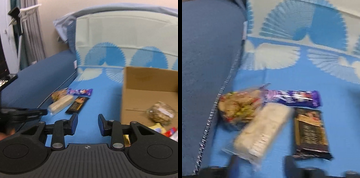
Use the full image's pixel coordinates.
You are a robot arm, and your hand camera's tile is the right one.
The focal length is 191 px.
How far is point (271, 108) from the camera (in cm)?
29.1
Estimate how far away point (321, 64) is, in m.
0.526
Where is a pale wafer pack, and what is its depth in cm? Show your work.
Position in the image: (261, 131)
Edges: (249, 123), (274, 138)
Apparent span = √((274 - 249)² + (138 - 123)²) = 29 px
Physical span ≈ 4.1 cm
Depth = focal length · physical span / apparent span = 191 · 4.1 / 29 = 27.0 cm
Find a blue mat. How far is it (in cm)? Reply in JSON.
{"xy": [345, 127], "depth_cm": 31.7}
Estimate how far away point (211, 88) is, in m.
0.235
